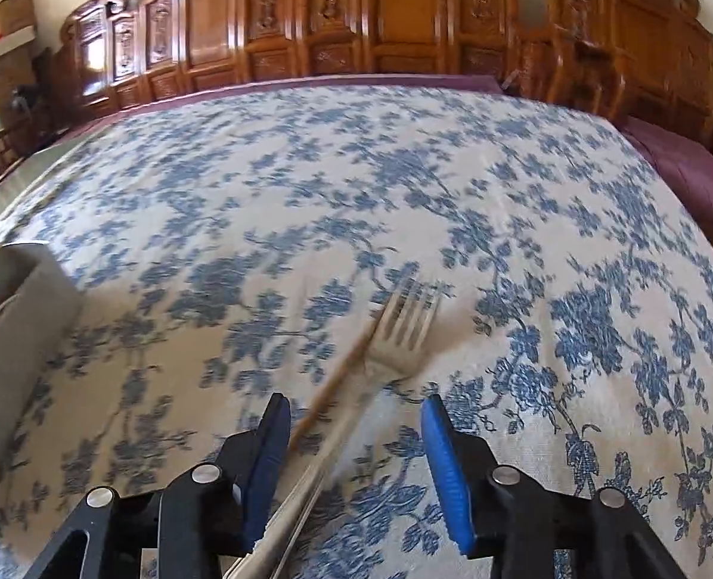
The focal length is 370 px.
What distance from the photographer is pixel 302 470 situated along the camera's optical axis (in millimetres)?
141

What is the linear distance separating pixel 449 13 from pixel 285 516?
1.260 meters

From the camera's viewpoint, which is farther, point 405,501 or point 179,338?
point 179,338

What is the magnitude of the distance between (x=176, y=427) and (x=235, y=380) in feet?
0.129

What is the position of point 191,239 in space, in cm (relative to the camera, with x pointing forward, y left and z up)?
(26.4, 12.7, 4.1)

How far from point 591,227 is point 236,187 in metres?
0.301

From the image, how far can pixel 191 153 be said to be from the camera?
0.392 metres

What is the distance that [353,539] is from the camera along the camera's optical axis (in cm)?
11.9

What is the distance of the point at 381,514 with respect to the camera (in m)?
0.126

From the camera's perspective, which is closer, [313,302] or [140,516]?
[140,516]

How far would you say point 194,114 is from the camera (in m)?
0.524

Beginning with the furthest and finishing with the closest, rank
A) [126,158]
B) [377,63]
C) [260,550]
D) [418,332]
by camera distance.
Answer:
1. [377,63]
2. [126,158]
3. [418,332]
4. [260,550]

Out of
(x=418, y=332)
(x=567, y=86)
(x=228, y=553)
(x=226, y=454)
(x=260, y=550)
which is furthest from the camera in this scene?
(x=567, y=86)

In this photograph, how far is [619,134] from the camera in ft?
1.377

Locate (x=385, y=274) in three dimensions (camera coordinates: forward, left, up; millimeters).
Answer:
(221, -17, 9)

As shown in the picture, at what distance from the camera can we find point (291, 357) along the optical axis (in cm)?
18.3

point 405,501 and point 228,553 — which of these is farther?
point 405,501

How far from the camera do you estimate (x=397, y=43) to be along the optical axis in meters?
0.975

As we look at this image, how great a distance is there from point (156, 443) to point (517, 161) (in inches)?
14.76

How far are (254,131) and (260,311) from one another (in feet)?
1.006

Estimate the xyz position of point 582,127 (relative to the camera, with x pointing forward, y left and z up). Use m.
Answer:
(0.417, -0.322, 0.238)

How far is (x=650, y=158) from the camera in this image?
54.7cm

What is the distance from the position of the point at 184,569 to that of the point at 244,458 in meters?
0.037
